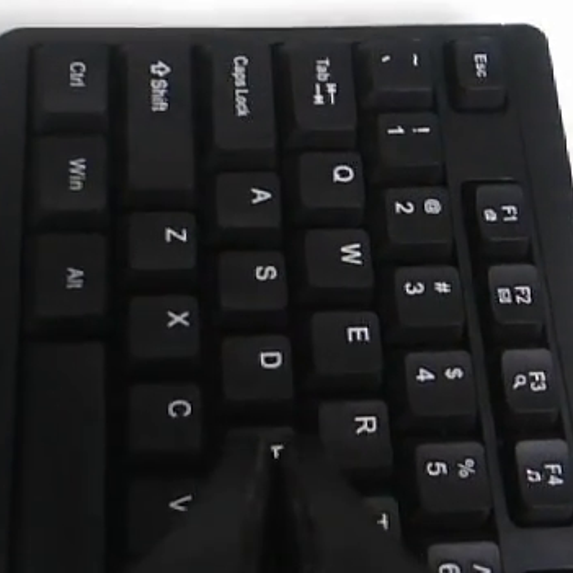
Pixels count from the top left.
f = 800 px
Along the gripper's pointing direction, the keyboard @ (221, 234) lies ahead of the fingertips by 7.0 cm.
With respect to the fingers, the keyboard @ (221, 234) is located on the left.
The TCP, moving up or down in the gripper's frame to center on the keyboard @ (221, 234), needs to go 2.8 cm up.
